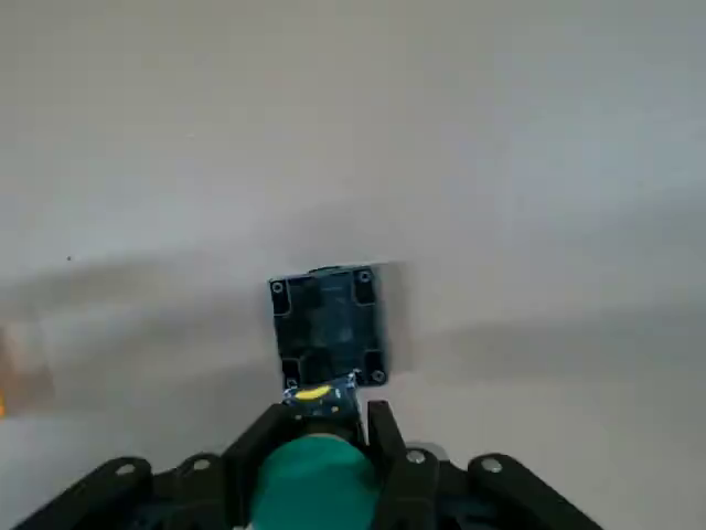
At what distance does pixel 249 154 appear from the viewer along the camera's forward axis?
311 millimetres

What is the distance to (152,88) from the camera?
1.053 ft

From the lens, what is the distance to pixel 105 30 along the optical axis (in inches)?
12.78

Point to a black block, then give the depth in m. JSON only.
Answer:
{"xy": [328, 321], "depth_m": 0.274}

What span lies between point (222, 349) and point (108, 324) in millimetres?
99

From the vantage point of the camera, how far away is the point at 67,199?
0.339m

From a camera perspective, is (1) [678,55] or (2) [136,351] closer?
(1) [678,55]

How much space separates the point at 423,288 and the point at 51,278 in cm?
29.9

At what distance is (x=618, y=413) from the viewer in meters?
0.279

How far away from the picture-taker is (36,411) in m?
0.356

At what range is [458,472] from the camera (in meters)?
0.110

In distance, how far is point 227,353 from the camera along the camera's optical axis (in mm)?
323

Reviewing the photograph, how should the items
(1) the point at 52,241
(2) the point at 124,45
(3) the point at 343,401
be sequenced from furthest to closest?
(1) the point at 52,241 → (2) the point at 124,45 → (3) the point at 343,401

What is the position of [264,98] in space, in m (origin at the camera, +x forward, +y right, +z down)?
(0.307, -0.065, -0.121)

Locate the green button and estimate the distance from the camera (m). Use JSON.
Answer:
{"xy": [319, 476], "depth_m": 0.116}

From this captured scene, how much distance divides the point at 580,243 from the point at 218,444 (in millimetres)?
299

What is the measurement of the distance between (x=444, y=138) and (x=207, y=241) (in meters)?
0.186

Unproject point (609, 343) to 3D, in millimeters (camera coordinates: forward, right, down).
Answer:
(278, 167, 50)
